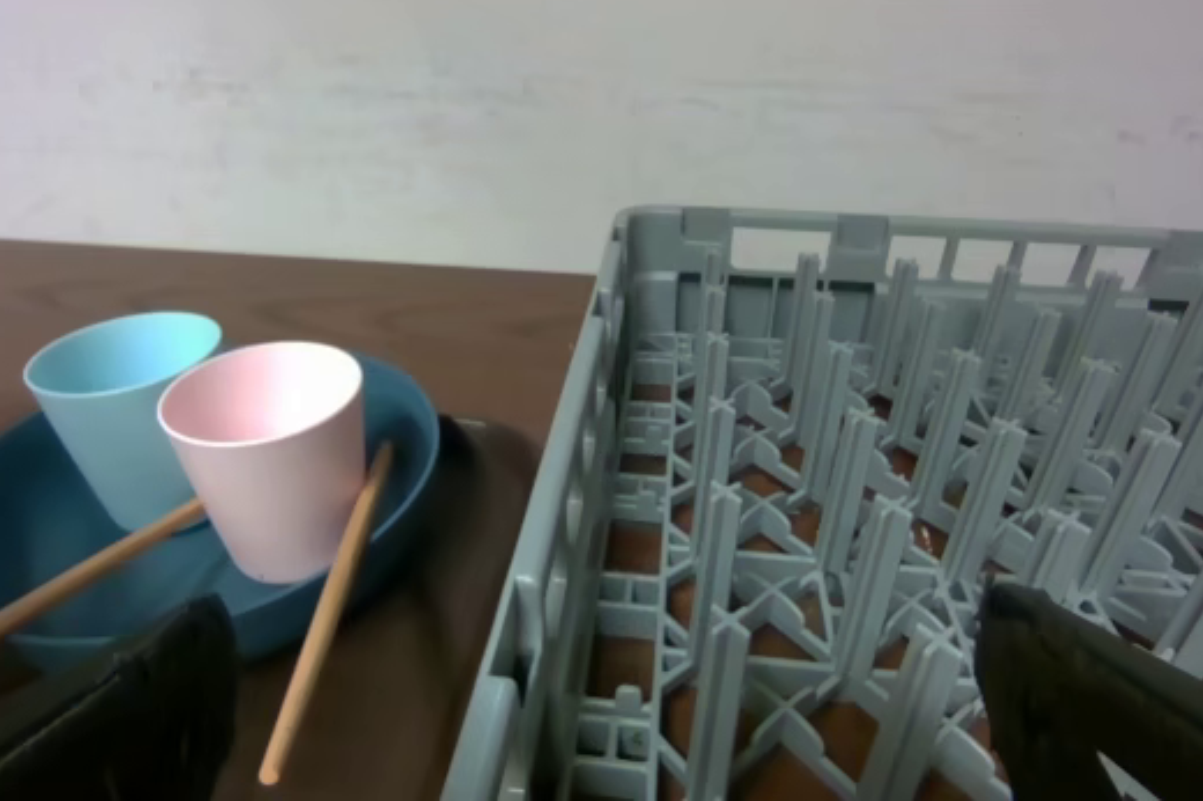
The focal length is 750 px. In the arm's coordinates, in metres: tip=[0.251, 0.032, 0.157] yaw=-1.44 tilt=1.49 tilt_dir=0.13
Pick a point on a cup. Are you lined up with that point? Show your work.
Cup: pixel (264, 408)
Where the gripper would land if lowered straight down: below the picture
Offset right in the picture ≈ -0.145 m
Offset up in the picture ≈ 0.214 m
Picture right, in the arm's axes = (cos(yaw), sin(yaw)) = (cos(-1.44), sin(-1.44)) = (0.130, -0.991)
Picture up, in the arm's axes = (-sin(yaw), cos(yaw)) = (0.991, 0.130)
Move = offset right × picture right + offset up × picture up = -0.145 × (0.130, -0.991) + 0.214 × (0.991, 0.130) = (0.193, 0.172) m
New position = tip + move = (0.251, 0.032) + (0.193, 0.172) = (0.444, 0.204) m
Length of the move = √(0.193² + 0.172²) = 0.259 m
Lined up (within 0.02 m)? 0.259 ≥ 0.02, so no
